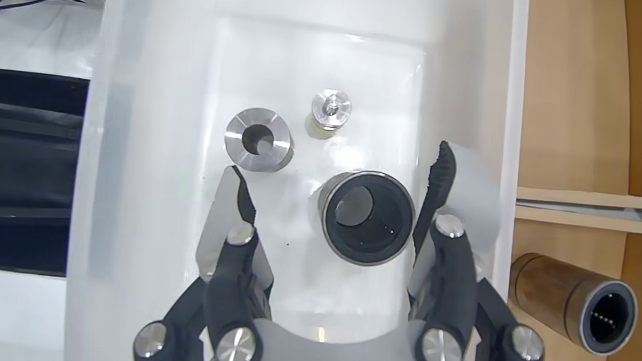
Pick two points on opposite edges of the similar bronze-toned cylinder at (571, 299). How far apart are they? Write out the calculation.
True size ≈ 4.8 cm
Endpoints: (560, 335), (582, 268)
Size in pixels = √((582 - 560)² + (335 - 268)²) = 71 px
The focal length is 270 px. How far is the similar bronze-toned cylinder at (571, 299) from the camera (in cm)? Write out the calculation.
Distance = focal length × true size / size in pixels = 270 × 4.8 / 71 = 18.3 cm
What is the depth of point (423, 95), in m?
0.23
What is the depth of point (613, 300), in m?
0.17
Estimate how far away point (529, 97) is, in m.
0.24
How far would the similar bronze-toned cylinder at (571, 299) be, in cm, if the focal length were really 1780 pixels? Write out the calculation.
Distance = focal length × true size / size in pixels = 1780 × 4.8 / 71 = 120.3 cm
